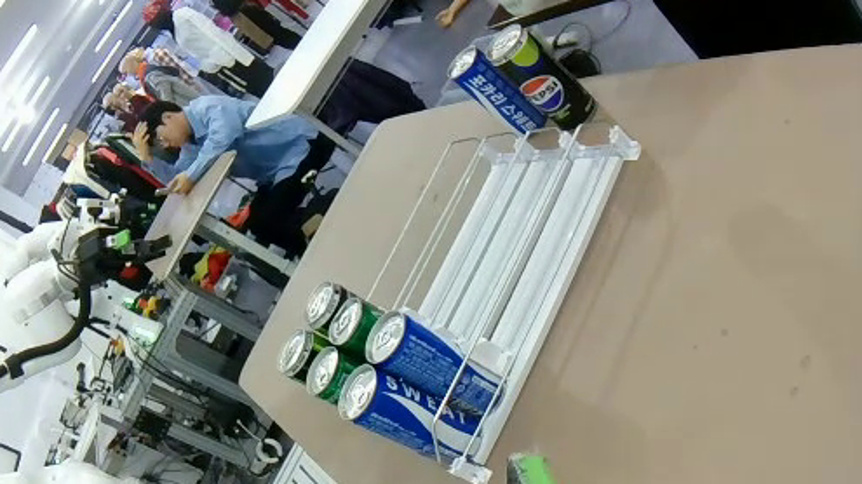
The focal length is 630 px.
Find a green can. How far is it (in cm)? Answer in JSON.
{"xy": [350, 326], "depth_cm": 61.4}
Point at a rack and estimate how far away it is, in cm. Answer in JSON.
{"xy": [486, 282], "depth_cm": 70.2}
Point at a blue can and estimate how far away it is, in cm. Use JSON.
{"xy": [471, 68], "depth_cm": 71.3}
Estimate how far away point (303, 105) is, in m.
2.162
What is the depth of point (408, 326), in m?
0.539
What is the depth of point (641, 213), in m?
0.564
